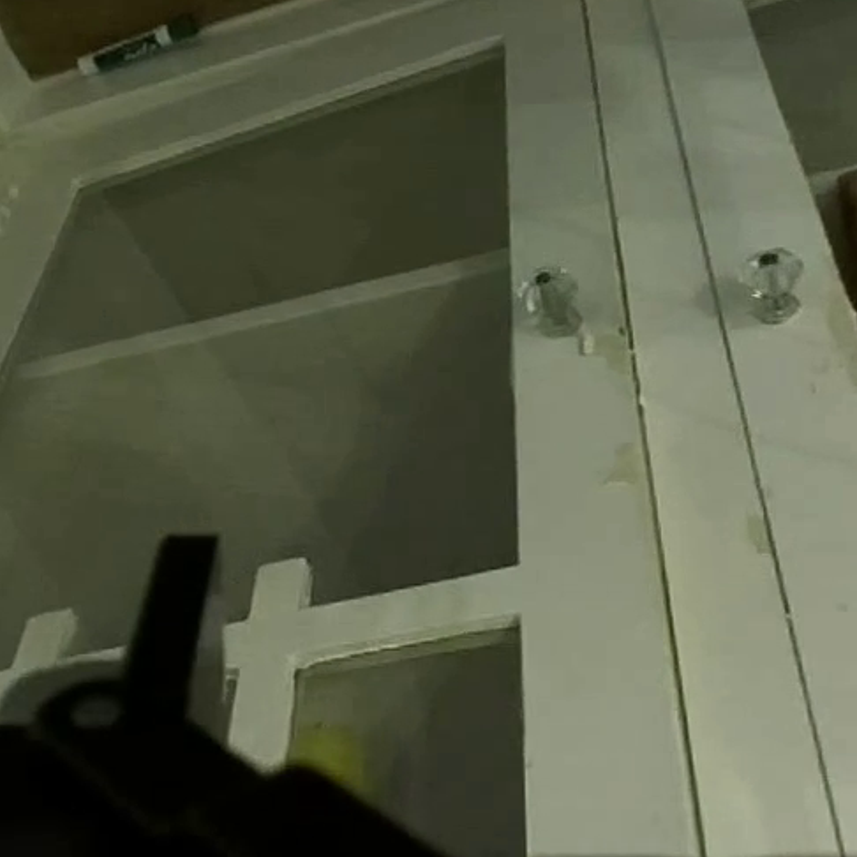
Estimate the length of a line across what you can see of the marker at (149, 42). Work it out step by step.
Physical span ≈ 11.2 cm
Opposite edges: (82, 71), (197, 22)
Span in the image = √((197 - 82)² + (71 - 22)²) = 125 px
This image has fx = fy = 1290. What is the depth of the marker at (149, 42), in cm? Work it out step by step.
Depth = focal length × physical span / span in the image = 1290 × 11.2 / 125 = 115.6 cm
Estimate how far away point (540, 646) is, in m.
0.521
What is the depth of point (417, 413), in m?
0.882
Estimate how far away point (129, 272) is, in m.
1.021
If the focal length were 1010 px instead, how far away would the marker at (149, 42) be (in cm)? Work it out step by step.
Depth = focal length × physical span / span in the image = 1010 × 11.2 / 125 = 90.5 cm
